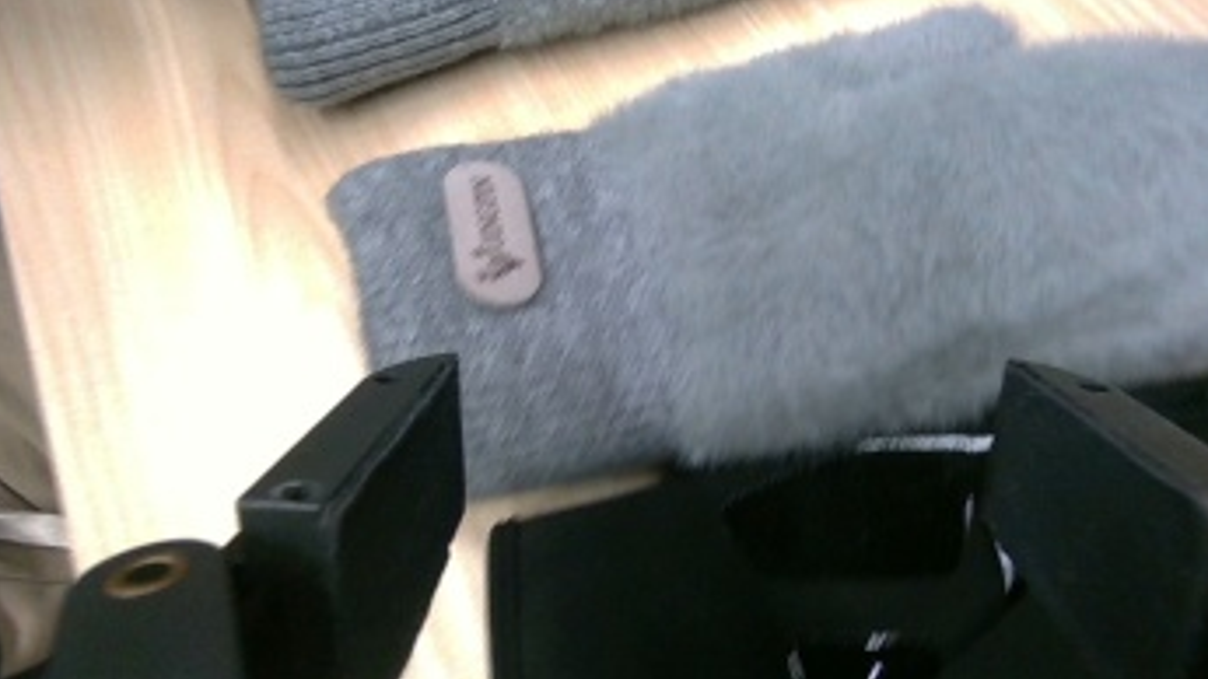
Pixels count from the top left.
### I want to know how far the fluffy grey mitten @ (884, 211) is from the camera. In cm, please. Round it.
Its depth is about 16cm.

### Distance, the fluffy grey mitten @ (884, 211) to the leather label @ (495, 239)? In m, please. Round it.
About 0.08m.

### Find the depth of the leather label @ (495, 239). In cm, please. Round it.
The camera is 15cm from the leather label @ (495, 239).

